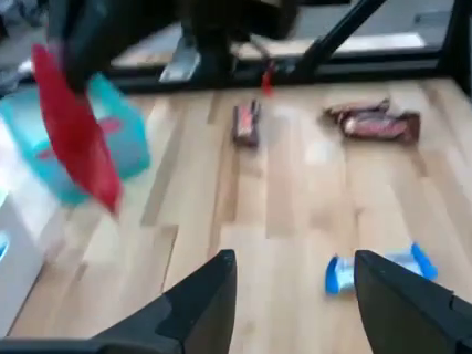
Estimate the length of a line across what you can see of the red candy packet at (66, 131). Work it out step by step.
Physical span ≈ 2.3 cm
Endpoints: (49, 138), (96, 122)
Apparent span = √((96 − 49)² + (138 − 122)²) = 50 px
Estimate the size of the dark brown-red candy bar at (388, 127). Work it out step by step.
Physical span ≈ 9.2 cm
Endpoints: (341, 127), (419, 127)
Apparent span = 419 − 341 = 78 px
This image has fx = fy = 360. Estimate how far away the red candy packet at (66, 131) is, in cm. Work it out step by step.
Depth = focal length × physical span ÷ apparent span = 360 × 2.3 ÷ 50 = 16.6 cm
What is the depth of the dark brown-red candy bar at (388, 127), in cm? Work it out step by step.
Depth = focal length × physical span ÷ apparent span = 360 × 9.2 ÷ 78 = 42.5 cm
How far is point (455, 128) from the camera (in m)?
0.444
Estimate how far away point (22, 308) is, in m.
0.305
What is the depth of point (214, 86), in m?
0.558
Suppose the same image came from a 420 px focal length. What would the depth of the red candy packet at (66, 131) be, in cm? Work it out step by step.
Depth = focal length × physical span ÷ apparent span = 420 × 2.3 ÷ 50 = 19.3 cm
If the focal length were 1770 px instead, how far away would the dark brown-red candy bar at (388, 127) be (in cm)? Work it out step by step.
Depth = focal length × physical span ÷ apparent span = 1770 × 9.2 ÷ 78 = 208.8 cm
